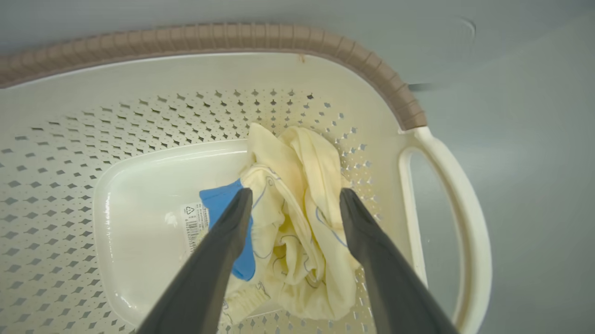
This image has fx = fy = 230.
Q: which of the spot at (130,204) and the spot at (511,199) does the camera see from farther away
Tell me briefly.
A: The spot at (511,199) is further.
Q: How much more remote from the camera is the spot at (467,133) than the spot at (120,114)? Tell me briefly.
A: by 6.3in
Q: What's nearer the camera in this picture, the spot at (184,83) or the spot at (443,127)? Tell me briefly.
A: The spot at (184,83) is closer to the camera.
